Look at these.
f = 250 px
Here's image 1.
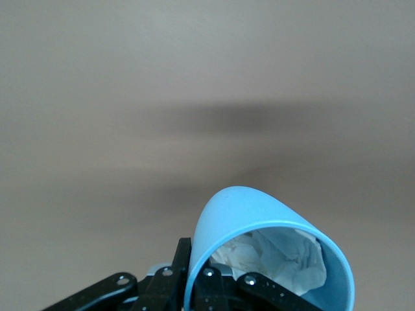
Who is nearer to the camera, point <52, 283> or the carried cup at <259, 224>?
the carried cup at <259, 224>

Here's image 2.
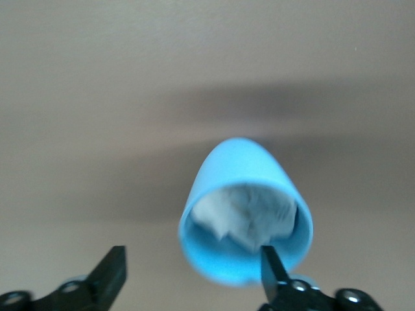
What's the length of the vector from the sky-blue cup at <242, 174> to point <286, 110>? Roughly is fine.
9cm

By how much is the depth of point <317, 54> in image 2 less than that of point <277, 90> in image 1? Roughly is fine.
5cm

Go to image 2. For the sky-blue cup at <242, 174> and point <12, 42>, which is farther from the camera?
point <12, 42>

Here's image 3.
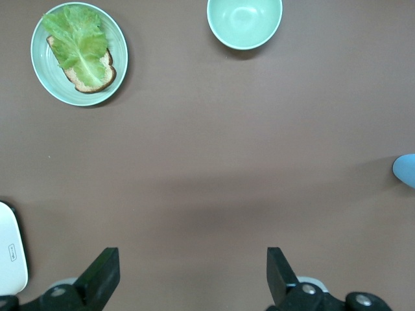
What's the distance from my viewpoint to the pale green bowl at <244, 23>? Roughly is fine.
49cm

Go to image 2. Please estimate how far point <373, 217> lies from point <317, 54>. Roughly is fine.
18cm

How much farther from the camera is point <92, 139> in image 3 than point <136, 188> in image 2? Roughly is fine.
29cm

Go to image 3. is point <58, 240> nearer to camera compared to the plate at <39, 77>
nope

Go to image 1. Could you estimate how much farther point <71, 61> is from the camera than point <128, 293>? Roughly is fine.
14cm

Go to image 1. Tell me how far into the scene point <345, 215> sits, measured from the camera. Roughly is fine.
30cm

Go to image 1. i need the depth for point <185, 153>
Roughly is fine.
27cm

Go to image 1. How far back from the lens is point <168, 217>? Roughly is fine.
30cm

